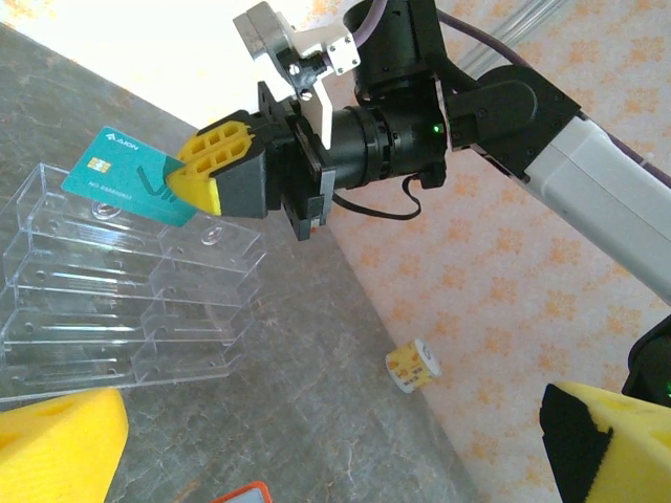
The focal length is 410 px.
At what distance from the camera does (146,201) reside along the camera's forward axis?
0.901 ft

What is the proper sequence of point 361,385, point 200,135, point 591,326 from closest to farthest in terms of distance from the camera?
point 200,135
point 361,385
point 591,326

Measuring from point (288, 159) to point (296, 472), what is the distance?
292mm

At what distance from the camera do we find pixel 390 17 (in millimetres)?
286

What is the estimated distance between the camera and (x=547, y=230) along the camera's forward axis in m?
0.727

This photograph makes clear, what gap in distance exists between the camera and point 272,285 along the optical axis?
0.565 meters

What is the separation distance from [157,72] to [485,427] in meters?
0.777

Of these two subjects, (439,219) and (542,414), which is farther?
(439,219)

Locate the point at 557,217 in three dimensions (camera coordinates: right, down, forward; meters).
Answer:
(0.399, -0.062, 0.721)

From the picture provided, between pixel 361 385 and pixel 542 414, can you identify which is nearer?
pixel 542 414

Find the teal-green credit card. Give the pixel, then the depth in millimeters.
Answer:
[117,174], 254 millimeters

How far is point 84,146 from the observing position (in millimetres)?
433

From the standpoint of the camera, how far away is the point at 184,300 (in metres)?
0.341

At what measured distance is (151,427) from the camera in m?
0.303

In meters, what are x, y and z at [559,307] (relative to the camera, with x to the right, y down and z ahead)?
(0.388, 0.093, 0.695)

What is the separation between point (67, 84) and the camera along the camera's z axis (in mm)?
476

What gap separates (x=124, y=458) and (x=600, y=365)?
2.235 ft

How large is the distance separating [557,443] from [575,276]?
0.707 m
